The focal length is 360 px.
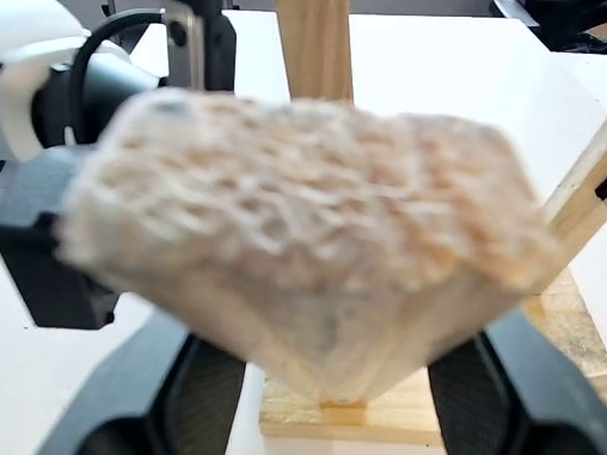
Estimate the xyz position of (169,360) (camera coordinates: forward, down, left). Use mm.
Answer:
(61, 22, 23)

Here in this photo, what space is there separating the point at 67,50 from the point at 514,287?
201 mm

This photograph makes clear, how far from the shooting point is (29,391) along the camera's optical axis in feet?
0.79

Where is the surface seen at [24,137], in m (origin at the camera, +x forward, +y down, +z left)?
(0.176, -0.040, 0.127)

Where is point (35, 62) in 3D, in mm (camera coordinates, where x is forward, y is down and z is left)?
(168, -70, 115)

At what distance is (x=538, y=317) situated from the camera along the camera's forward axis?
8.43 inches

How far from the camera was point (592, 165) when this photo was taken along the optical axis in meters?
0.16

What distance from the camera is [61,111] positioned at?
0.17 meters

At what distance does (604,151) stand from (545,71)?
0.43 m

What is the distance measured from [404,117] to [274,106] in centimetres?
2.1

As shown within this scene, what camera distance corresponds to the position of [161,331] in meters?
0.07

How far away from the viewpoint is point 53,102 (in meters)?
0.17

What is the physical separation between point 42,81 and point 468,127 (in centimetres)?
18.5

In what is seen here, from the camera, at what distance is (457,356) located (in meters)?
0.07

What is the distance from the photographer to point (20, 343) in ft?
0.86

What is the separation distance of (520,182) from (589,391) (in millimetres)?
35

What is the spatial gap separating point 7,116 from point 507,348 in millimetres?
210

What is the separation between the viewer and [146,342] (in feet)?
0.21
